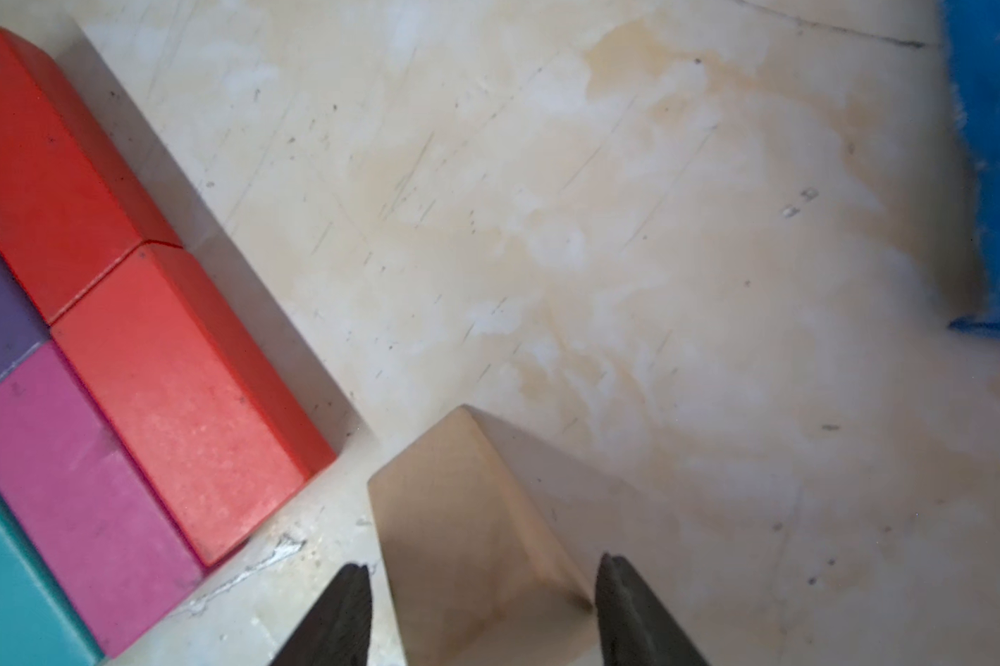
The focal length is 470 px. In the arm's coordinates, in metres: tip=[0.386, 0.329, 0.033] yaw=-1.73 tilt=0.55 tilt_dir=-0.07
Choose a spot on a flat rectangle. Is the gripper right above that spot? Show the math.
Flat rectangle: pixel (41, 362)
Where the gripper would land: (484, 587)
Gap right in the image ≈ -0.099 m
Gap up in the image ≈ 0.041 m
Image right, in the arm's axes = (cos(yaw), sin(yaw)) = (cos(-1.73), sin(-1.73)) = (-0.159, -0.987)
Image up, in the arm's axes = (-sin(yaw), cos(yaw)) = (0.987, -0.159)
Move = gap right · image right + gap up · image up = -0.099 · (-0.159, -0.987) + 0.041 · (0.987, -0.159) = (0.056, 0.091) m
New position = tip + move = (0.386, 0.329) + (0.056, 0.091) = (0.442, 0.420) m
Length of the move = √(0.056² + 0.091²) = 0.107 m
Lined up (within 0.02 m)? 0.107 ≥ 0.02, so no
